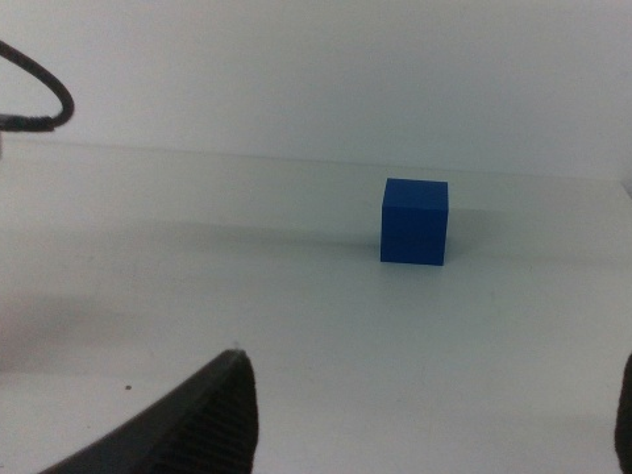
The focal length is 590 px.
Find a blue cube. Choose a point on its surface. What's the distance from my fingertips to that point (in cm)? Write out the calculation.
Where the fingertips would meet: at (435, 400), depth ≈ 11.9 cm
Blue cube: at (414, 223), depth ≈ 45.6 cm
Ahead = object depth - fingertip depth = 45.6 - 11.9 = 33.7 cm
Right of the fingertips ≈ 0.5 cm
Down from the fingertips ≈ -4.5 cm
Distance = sqrt(ahead^2 + right^2 + down^2) = sqrt(33.7^2 + 0.5^2 + (-4.5)^2) = 34.0 cm
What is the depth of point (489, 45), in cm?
58.6
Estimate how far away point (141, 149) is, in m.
0.645
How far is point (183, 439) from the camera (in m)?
0.085
